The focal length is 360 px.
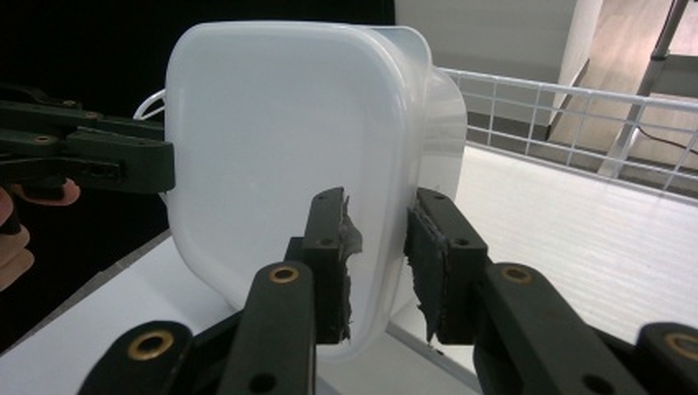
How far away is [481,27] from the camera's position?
4.557 feet

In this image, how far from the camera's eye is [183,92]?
0.170 meters

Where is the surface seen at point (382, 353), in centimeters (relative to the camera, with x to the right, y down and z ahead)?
(3.3, 15.0, 34.3)

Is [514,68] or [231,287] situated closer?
[231,287]

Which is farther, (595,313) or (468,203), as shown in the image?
(468,203)

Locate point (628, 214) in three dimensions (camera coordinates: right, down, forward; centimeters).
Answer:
(15.1, 1.0, 19.2)

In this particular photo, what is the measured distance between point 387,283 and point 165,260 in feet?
1.566

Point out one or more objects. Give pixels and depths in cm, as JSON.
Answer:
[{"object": "container", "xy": [379, 247], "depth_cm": 10.7}]

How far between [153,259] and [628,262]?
536mm

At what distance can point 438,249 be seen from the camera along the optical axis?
78 mm

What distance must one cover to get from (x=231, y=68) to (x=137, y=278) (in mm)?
445

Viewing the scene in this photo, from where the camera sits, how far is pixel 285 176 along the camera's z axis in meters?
0.150

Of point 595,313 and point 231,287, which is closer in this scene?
point 595,313

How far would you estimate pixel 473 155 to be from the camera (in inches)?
9.84

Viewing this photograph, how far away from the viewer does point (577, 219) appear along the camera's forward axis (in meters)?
0.194

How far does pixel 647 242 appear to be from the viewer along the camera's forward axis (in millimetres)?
178

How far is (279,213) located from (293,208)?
0.039 feet

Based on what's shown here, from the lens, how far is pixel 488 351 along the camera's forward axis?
7.0 cm
